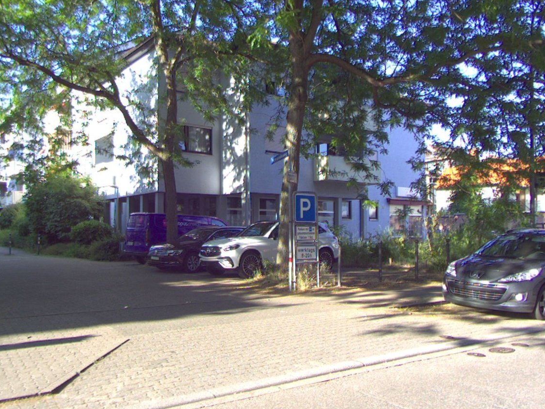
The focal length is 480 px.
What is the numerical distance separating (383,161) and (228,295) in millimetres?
25042

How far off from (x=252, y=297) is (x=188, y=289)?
176cm

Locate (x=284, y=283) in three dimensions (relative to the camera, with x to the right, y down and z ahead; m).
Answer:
(0.24, 1.78, 11.19)

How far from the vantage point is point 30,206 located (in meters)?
25.4

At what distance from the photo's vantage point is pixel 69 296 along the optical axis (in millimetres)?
9029

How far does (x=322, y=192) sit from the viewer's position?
25850mm

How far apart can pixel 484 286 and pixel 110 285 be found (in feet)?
25.1

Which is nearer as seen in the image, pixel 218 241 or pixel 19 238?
pixel 218 241

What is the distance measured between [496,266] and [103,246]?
16.1m

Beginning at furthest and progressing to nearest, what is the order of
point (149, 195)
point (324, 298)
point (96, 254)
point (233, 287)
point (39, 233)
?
point (39, 233) → point (149, 195) → point (96, 254) → point (233, 287) → point (324, 298)

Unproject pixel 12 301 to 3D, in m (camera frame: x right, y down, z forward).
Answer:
(-4.90, 1.75, 8.38)

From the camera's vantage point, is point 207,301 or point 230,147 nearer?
point 207,301

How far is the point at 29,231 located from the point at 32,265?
1422 cm

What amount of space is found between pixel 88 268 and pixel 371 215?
21.1 metres

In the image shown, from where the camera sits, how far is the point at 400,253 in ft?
55.6

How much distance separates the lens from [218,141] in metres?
23.8

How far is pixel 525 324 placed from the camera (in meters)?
7.98

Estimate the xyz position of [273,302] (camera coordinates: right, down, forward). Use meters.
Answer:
(0.00, 1.76, 8.98)

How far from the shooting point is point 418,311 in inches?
340

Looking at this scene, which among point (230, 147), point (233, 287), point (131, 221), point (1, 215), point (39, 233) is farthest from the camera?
point (1, 215)

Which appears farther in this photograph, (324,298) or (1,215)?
(1,215)

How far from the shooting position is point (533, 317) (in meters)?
8.58

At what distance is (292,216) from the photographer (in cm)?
1088
